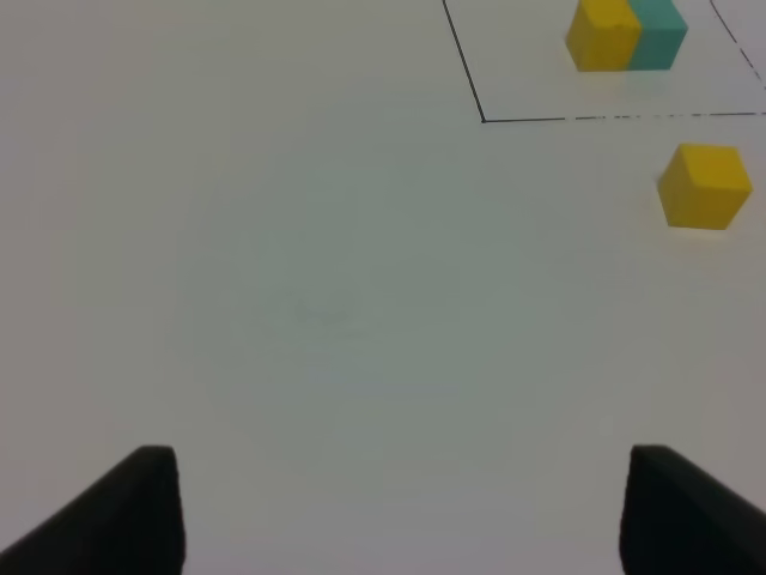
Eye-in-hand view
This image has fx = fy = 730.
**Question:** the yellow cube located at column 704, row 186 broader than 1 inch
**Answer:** yes

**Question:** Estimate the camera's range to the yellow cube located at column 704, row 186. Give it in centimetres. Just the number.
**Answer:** 47

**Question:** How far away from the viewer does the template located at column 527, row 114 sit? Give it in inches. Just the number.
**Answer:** 22

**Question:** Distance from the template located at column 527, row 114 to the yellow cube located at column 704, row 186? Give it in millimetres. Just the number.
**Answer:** 145

